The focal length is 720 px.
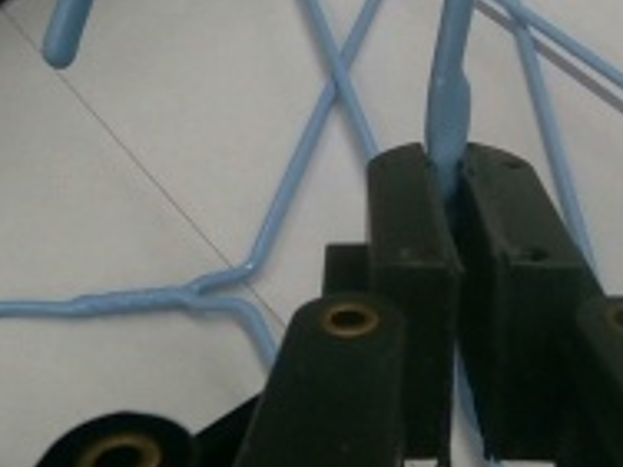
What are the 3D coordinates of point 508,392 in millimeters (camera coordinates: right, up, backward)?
(21, -17, -77)

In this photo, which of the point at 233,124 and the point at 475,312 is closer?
the point at 475,312

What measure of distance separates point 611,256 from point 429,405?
15.4 centimetres

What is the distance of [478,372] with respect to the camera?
83 mm

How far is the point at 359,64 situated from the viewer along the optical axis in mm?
255

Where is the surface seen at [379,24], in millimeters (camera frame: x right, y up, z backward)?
(26, 78, -262)

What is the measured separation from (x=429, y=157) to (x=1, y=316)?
163mm

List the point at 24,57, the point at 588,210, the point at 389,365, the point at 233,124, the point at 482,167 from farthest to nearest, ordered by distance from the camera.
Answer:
the point at 24,57 → the point at 233,124 → the point at 588,210 → the point at 482,167 → the point at 389,365

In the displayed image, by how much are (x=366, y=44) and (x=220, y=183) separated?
2.95 inches

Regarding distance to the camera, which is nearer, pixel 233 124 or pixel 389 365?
pixel 389 365

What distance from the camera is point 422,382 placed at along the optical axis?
0.256ft

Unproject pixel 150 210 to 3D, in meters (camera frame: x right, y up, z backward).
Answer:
(-0.051, 0.008, -0.237)

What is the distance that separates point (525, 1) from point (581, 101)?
0.164 ft

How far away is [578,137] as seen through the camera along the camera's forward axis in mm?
231

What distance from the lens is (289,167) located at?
0.24 metres

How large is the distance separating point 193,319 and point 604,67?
0.16 metres

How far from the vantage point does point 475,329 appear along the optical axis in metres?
0.08

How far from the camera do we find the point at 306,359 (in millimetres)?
67

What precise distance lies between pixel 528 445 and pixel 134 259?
0.17 m

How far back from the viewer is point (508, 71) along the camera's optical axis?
0.809 feet

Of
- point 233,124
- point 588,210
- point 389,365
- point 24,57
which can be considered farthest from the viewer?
point 24,57

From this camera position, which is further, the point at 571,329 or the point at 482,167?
the point at 482,167

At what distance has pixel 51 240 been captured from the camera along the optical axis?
236 mm
